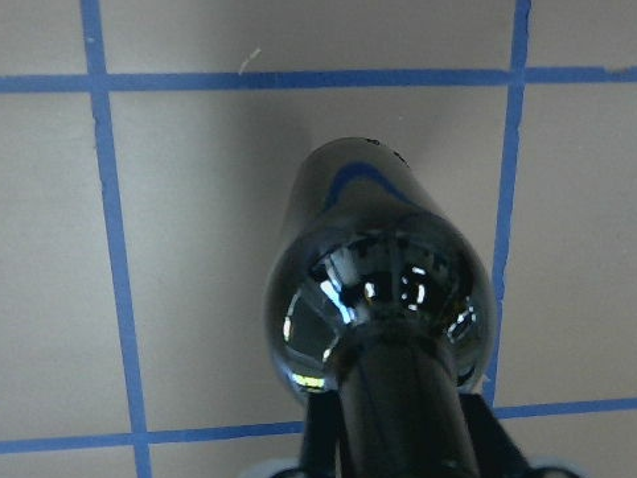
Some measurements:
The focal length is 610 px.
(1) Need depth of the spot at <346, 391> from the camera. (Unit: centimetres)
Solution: 14.4 cm
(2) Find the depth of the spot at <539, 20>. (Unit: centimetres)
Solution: 34.8 cm
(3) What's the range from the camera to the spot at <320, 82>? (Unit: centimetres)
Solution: 35.4 cm
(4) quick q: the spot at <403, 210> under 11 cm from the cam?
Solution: no
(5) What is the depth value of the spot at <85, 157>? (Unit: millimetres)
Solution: 361 mm
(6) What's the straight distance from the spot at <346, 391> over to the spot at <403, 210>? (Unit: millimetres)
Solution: 61 mm
